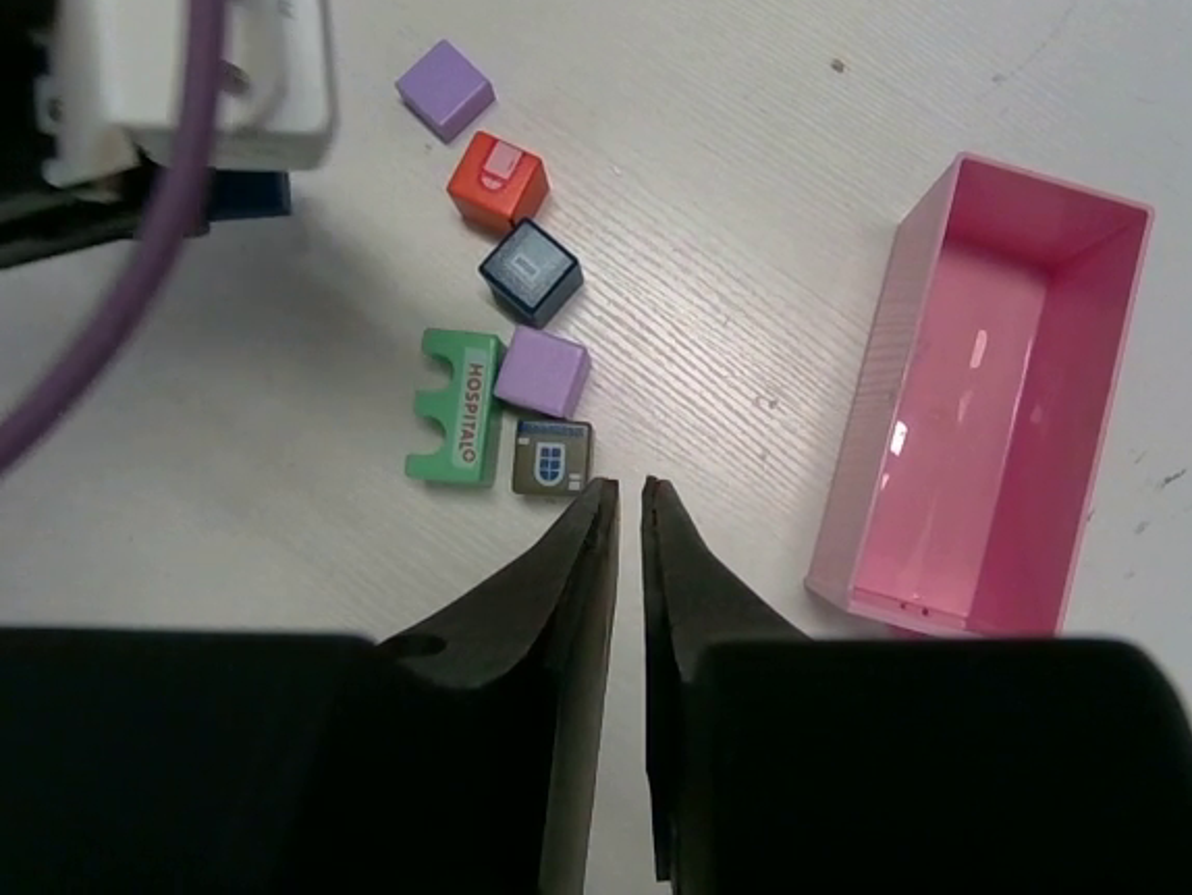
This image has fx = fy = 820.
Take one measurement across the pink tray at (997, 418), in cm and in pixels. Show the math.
Physical span ≈ 9.3 cm
Opposite edges: (860, 375), (1103, 436)
Apparent span = sqrt((1103 - 860)^2 + (436 - 375)^2) = 251 px
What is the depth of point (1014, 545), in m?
0.319
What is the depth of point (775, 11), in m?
0.371
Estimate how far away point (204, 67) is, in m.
0.158
